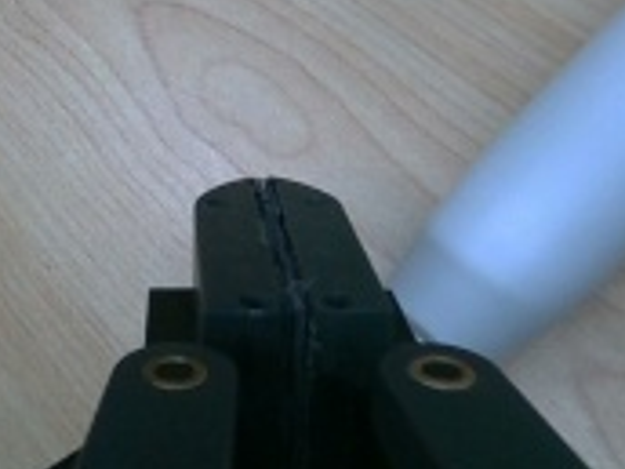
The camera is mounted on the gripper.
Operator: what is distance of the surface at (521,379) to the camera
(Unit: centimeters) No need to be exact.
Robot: 12cm
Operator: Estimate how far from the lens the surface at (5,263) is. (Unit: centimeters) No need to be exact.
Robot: 13cm
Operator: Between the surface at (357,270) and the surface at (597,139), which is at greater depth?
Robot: the surface at (597,139)
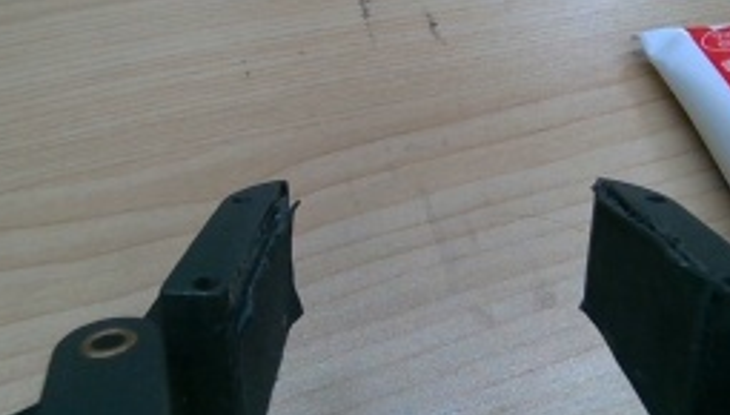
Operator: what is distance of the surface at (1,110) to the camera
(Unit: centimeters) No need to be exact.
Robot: 20cm
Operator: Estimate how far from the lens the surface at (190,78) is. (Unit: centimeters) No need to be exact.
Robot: 20cm
